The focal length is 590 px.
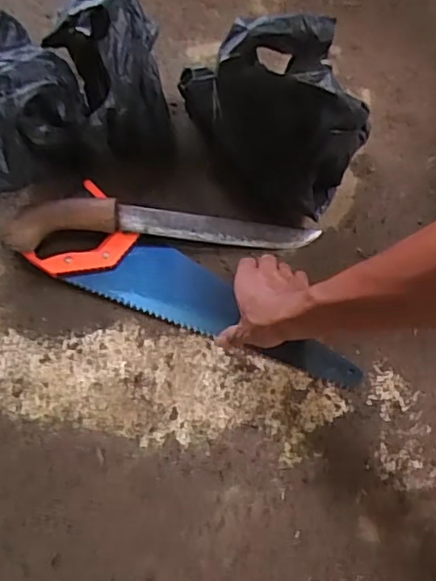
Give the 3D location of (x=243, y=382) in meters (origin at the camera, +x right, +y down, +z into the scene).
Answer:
(0.028, 0.101, 0.637)

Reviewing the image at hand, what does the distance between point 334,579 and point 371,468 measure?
0.12m

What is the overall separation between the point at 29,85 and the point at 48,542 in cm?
47.8

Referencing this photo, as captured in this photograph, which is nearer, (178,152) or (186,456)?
(186,456)

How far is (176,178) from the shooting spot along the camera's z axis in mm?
741

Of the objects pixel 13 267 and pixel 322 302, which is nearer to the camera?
pixel 322 302

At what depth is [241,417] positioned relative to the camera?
0.62 metres

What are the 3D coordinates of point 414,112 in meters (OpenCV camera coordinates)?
(0.252, -0.226, 0.755)

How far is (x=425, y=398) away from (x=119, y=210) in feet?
1.33

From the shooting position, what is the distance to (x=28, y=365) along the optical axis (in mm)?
669

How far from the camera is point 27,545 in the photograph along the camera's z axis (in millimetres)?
589

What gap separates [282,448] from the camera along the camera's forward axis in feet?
1.98

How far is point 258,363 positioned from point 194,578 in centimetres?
22.8

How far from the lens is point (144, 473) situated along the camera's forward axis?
60.3cm

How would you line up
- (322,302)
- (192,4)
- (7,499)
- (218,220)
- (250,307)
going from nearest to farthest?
(322,302) < (250,307) < (7,499) < (218,220) < (192,4)

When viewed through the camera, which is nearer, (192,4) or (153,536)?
(153,536)

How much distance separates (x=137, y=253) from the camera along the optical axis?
2.298 ft

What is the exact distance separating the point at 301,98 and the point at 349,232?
0.20m

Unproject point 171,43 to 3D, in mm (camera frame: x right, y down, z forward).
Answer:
(-60, -326, 819)

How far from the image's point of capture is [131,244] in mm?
699

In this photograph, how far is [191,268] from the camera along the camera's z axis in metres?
0.69

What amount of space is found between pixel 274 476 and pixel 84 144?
428 millimetres

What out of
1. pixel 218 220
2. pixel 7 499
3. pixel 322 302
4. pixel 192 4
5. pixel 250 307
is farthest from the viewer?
pixel 192 4
